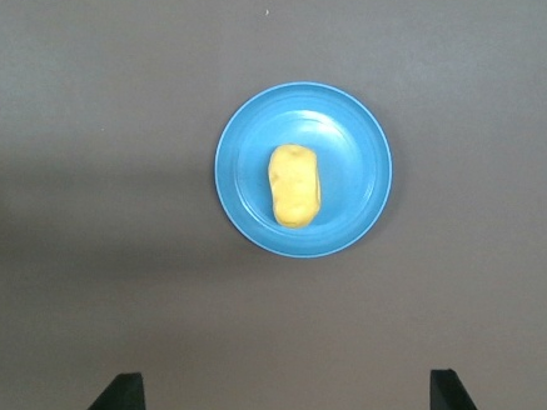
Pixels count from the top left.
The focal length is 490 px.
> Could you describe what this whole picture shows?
It is a view looking down on a plain gray-brown surface with a blue plate holding a yellow, rounded, oblong item. Two dark gripper tips poke in along the bottom edge, and a soft shadow falls across the left side.
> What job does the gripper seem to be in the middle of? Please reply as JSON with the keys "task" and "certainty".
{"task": "picking up a yellow item from a plate or having just placed it there", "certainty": "low"}
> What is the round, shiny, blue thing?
It is a plate.
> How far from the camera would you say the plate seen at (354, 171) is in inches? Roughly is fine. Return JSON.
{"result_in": 22}
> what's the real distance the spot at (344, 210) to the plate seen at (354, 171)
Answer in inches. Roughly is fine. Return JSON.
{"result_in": 2}
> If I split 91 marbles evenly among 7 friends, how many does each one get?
Each friend gets 13 marbles.
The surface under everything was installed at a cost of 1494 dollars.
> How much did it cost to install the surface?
It cost 1494 dollars to install.
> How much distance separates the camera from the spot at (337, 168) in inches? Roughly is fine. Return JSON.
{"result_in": 22}
